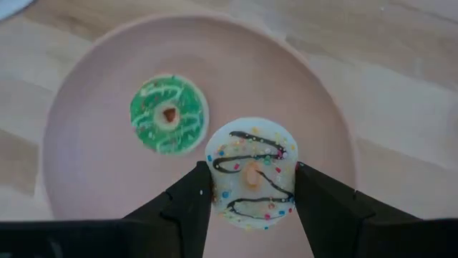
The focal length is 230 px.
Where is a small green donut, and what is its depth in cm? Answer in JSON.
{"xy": [169, 106], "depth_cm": 13.6}
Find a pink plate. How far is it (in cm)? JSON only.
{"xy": [107, 175], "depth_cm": 16.6}
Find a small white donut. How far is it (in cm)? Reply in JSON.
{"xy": [252, 146], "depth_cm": 9.5}
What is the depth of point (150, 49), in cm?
13.9
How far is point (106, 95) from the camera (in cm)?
15.1
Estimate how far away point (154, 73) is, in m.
0.147
